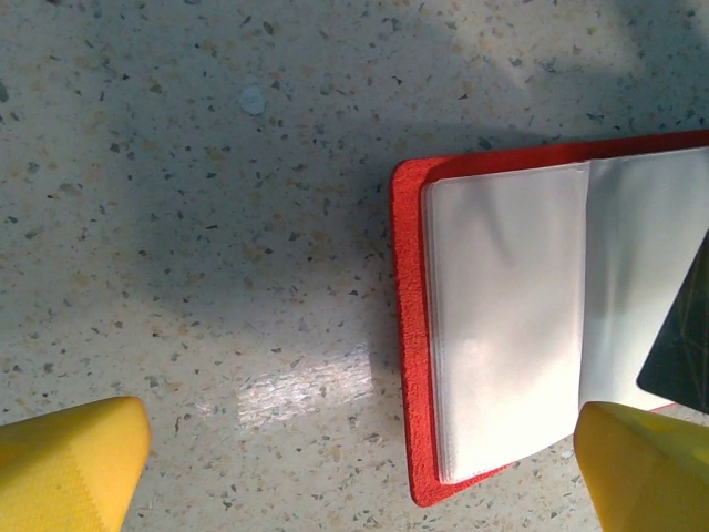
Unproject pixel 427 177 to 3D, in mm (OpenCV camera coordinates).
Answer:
(19, -23, 113)

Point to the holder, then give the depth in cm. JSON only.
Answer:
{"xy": [499, 334], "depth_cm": 13.4}

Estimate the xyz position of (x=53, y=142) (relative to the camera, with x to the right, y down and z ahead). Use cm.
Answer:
(-8.1, -3.3, 11.5)

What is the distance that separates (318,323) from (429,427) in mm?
47

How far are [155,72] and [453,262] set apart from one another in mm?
97

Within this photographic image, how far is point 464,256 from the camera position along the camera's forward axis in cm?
12.2

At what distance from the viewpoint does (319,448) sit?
150 millimetres

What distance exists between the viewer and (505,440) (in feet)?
0.467

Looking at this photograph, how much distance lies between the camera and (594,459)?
0.087m

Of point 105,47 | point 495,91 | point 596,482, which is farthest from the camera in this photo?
point 495,91

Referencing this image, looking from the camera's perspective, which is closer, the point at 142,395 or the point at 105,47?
the point at 105,47

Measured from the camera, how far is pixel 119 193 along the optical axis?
0.121 meters

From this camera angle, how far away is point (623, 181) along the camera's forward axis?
0.142 metres

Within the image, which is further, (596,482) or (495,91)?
(495,91)

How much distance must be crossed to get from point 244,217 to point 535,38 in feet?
0.347

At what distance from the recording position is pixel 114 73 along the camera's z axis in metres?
0.114

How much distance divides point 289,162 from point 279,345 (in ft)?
0.189

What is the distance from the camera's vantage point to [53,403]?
130 mm
